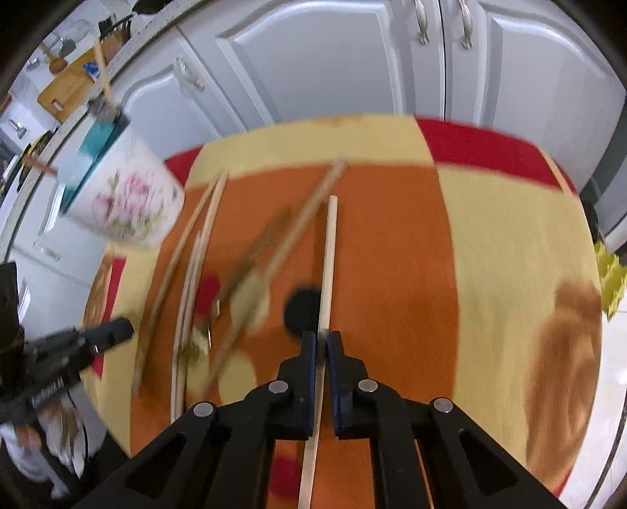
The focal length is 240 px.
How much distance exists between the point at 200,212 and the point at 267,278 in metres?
0.12

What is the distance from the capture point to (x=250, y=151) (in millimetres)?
223

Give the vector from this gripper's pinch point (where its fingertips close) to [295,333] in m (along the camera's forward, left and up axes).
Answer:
(0.010, 0.013, 0.004)

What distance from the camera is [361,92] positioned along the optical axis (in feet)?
1.14

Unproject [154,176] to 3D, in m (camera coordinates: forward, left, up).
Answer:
(0.179, 0.155, 0.097)

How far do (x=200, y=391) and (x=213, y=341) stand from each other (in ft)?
0.13

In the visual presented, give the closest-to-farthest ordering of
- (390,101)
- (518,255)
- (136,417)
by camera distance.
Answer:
(518,255), (136,417), (390,101)

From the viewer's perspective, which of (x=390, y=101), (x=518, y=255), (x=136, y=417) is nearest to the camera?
(x=518, y=255)

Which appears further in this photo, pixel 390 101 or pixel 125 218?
pixel 390 101

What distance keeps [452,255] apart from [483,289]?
0.03 metres

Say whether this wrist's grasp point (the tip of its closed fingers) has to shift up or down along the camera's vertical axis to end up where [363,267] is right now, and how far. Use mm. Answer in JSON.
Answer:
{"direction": "up", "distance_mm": 43}

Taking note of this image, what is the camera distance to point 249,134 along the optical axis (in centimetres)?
23.9

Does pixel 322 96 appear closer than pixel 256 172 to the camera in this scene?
No

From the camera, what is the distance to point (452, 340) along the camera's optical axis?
0.366ft

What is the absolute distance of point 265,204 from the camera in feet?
0.61

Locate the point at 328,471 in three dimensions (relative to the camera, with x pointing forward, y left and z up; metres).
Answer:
(0.103, -0.007, -0.108)

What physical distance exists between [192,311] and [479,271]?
0.651 feet

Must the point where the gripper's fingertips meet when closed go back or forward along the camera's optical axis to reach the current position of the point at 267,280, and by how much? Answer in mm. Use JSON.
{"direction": "forward", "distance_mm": 27}

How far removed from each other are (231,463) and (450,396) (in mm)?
109

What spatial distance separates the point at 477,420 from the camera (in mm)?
90

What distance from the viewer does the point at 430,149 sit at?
0.16 m

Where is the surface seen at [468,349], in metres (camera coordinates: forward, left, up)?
(0.107, -0.082, -0.038)

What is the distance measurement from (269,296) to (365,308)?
6.2 centimetres

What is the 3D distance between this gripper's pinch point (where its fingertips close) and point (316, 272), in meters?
0.04

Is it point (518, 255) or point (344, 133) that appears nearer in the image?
point (518, 255)

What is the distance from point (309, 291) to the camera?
0.15 metres

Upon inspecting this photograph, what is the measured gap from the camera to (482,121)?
1.028 feet
